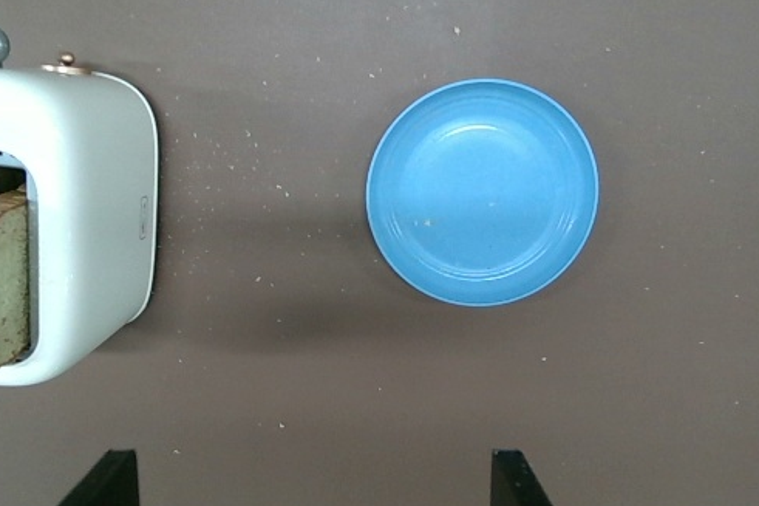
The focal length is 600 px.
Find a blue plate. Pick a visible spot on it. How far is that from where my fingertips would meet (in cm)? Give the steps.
Where the fingertips would meet: at (316, 462), depth ≈ 16.4 cm
Blue plate: at (481, 183), depth ≈ 53.1 cm
Forward = object depth - fingertip depth = 53.1 - 16.4 = 36.7 cm
Right of the fingertips ≈ 12.3 cm
Down from the fingertips ≈ -10.8 cm
Total distance = sqrt(forward^2 + right^2 + down^2) = sqrt(36.7^2 + 12.3^2 + (-10.8)^2) = 40.2 cm
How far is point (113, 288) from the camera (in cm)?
47.3
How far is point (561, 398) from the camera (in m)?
0.582
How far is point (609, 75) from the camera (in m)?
0.514
